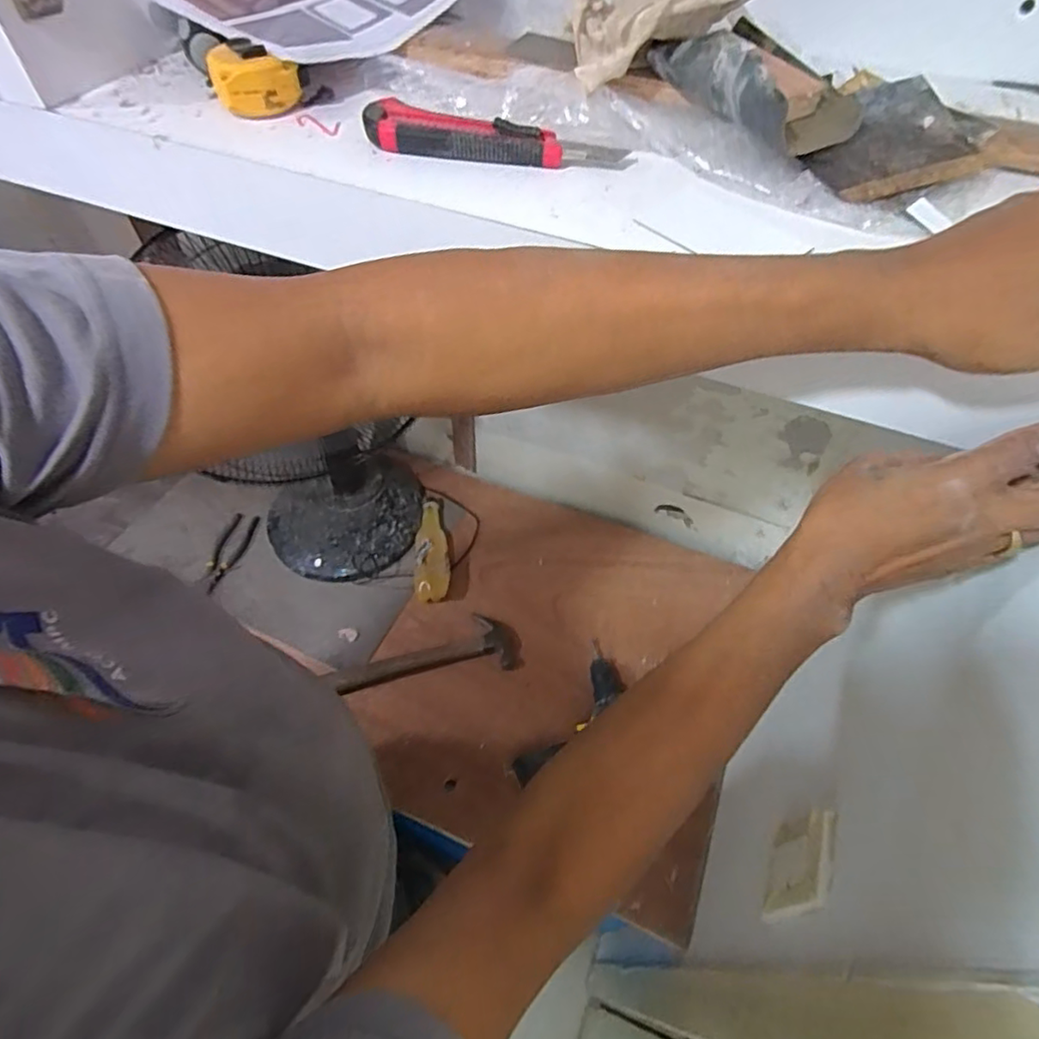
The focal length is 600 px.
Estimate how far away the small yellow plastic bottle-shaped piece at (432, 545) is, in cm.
107.0
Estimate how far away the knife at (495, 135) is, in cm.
39.3
